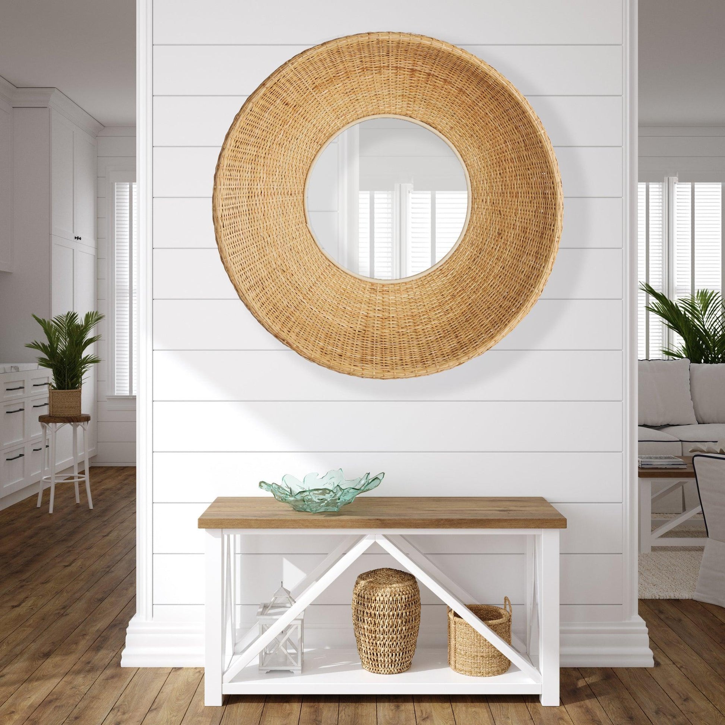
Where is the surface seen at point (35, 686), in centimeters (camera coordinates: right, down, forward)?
(-100, 99, 215)

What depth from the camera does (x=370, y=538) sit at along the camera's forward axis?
6.73ft

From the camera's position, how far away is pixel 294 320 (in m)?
2.29

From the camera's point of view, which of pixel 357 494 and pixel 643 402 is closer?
pixel 357 494

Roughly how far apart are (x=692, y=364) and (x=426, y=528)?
13.0ft

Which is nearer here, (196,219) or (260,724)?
(260,724)

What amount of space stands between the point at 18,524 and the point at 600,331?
139 inches

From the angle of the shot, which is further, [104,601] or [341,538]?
[104,601]

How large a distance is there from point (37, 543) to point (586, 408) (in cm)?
297

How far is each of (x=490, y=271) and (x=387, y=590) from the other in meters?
1.05

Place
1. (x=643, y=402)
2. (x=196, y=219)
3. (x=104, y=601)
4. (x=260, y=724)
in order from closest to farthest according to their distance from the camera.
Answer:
(x=260, y=724) < (x=196, y=219) < (x=104, y=601) < (x=643, y=402)

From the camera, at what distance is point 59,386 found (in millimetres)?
4586

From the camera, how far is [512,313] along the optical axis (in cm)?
226

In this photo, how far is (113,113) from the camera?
5.82 m

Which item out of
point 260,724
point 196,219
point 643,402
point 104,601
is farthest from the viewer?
point 643,402

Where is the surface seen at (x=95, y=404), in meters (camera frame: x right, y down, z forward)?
(-2.34, 0.37, 6.16)

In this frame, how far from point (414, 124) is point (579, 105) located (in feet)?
1.78

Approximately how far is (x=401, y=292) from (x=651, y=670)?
4.80 feet

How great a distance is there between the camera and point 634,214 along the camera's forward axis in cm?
229

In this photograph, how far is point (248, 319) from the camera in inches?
90.9

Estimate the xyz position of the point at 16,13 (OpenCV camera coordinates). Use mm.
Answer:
(-1992, -2012, 4062)

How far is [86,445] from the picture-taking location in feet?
14.9

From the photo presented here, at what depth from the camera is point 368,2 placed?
7.44 feet
